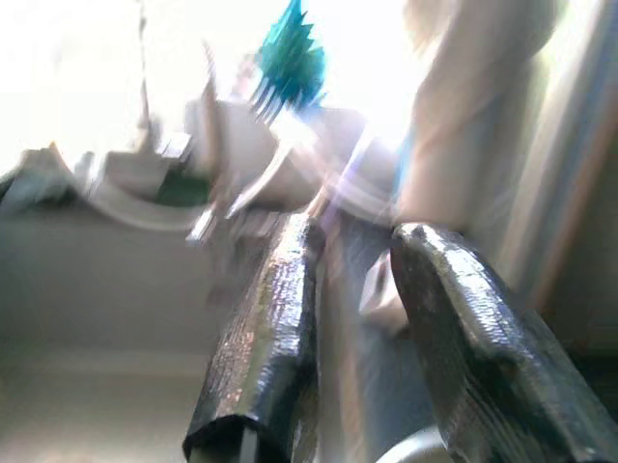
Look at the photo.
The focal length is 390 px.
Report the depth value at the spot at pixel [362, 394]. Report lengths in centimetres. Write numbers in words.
twenty-three centimetres

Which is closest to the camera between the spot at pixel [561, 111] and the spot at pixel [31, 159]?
the spot at pixel [561, 111]

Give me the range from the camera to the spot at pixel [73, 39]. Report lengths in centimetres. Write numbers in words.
thirty-nine centimetres

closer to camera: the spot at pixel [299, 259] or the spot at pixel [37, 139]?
the spot at pixel [299, 259]

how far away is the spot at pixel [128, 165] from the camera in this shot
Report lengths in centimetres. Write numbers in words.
forty-three centimetres

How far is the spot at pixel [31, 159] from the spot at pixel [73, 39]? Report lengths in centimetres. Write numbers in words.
fourteen centimetres

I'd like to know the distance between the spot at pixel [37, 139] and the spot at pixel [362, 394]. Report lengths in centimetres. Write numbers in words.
forty-three centimetres

